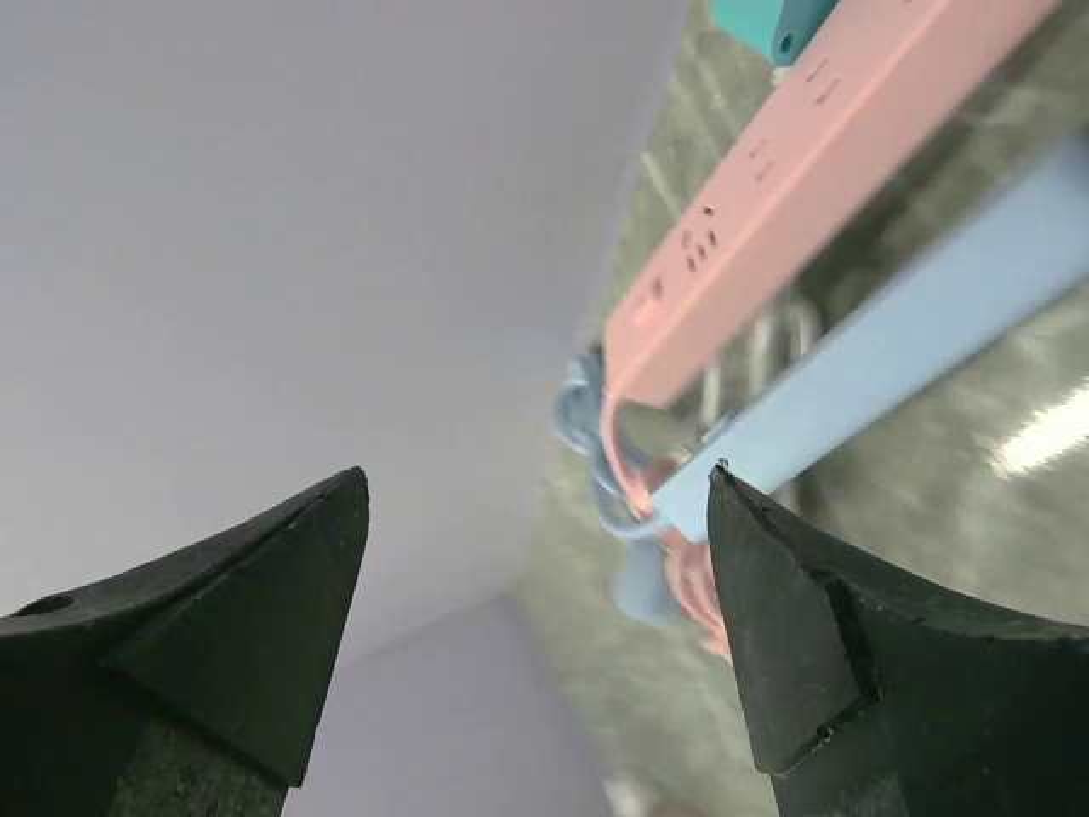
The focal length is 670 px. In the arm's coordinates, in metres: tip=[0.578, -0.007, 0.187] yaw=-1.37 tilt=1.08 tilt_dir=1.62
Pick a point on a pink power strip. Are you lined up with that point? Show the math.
Pink power strip: pixel (890, 67)
Spot straight below the gripper: (940, 322)
Error right in the picture ≈ -0.031 m
Error up in the picture ≈ 0.063 m
Picture right, in the arm's axes = (cos(yaw), sin(yaw)) = (cos(-1.37), sin(-1.37)) = (0.199, -0.980)
Picture up, in the arm's axes = (-sin(yaw), cos(yaw)) = (0.980, 0.199)
Move = error right × picture right + error up × picture up = -0.031 × (0.199, -0.980) + 0.063 × (0.980, 0.199) = (0.056, 0.043) m
Goal = tip + move = (0.578, -0.007) + (0.056, 0.043) = (0.634, 0.036) m
Distance to move = √(0.056² + 0.043²) = 0.071 m
Lined up (within 0.02 m)? 0.071 ≥ 0.02, so no
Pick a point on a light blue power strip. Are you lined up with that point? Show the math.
Light blue power strip: pixel (1018, 254)
Spot straight below the gripper: (940, 322)
Error right in the picture ≈ 0.006 m
Error up in the picture ≈ 0.022 m
Picture right, in the arm's axes = (cos(yaw), sin(yaw)) = (cos(-1.37), sin(-1.37)) = (0.199, -0.980)
Picture up, in the arm's axes = (-sin(yaw), cos(yaw)) = (0.980, 0.199)
Move = error right × picture right + error up × picture up = 0.006 × (0.199, -0.980) + 0.022 × (0.980, 0.199) = (0.023, -0.002) m
Goal = tip + move = (0.578, -0.007) + (0.023, -0.002) = (0.601, -0.009) m
Distance to move = √(0.023² + (-0.002)²) = 0.023 m
Lined up (within 0.02 m)? 0.023 ≥ 0.02, so no
